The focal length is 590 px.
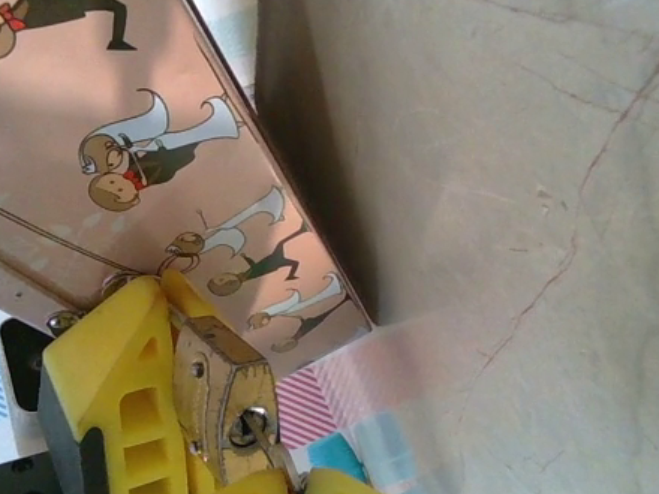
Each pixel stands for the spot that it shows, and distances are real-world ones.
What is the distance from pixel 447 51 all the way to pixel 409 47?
0.053ft

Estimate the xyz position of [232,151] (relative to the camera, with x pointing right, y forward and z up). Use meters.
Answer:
(-0.026, 0.157, 0.025)

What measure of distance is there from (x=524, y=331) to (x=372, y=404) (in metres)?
0.247

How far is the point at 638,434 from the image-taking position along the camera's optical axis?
0.339ft

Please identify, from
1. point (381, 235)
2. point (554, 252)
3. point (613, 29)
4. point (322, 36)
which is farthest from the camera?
point (381, 235)

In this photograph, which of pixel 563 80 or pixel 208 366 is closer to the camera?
pixel 563 80

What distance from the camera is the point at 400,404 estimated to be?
0.930ft

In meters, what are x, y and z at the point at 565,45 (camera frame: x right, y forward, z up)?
(0.033, 0.086, 0.028)

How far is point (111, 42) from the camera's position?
0.415ft

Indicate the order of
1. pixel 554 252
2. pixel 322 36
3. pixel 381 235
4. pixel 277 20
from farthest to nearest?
pixel 277 20
pixel 381 235
pixel 322 36
pixel 554 252

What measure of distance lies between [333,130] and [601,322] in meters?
0.133

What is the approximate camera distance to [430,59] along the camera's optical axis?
12.5 centimetres

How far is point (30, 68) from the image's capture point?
0.122m

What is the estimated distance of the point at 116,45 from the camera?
0.417 feet

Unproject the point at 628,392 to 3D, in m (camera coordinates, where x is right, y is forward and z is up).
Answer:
(0.050, 0.102, -0.025)

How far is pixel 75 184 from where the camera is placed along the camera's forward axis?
142 millimetres

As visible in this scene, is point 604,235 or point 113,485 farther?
point 113,485

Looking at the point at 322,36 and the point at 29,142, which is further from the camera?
the point at 322,36

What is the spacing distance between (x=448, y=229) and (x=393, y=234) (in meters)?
0.045

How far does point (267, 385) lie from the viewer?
11.8 cm

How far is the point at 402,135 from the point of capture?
0.510ft

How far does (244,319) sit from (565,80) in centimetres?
14.2

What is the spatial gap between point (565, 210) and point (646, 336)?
0.91 inches
